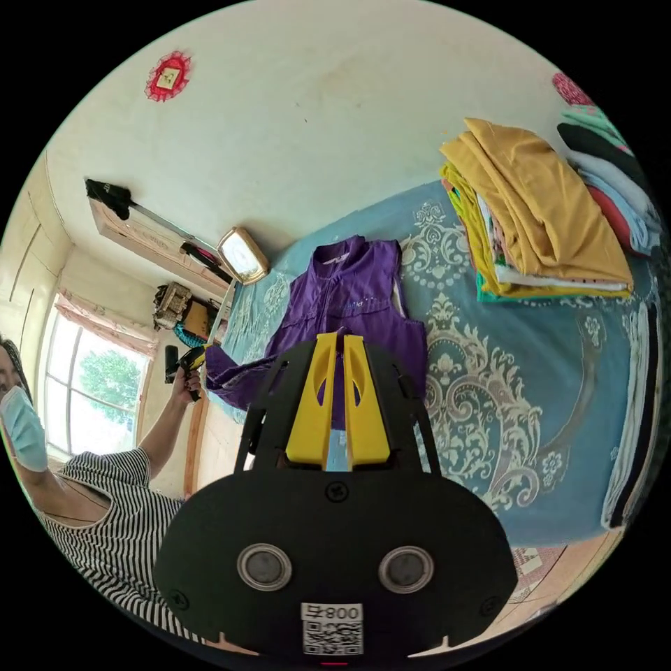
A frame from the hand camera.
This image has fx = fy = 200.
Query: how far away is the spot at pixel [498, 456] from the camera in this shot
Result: Around 0.180 metres
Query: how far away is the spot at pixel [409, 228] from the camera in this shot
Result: Around 0.414 metres
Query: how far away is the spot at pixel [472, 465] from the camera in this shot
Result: Around 0.198 metres
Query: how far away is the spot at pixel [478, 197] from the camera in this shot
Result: Around 0.172 metres
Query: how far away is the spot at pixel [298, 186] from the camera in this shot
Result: Around 0.534 metres
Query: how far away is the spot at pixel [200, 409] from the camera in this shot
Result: Around 2.239 metres
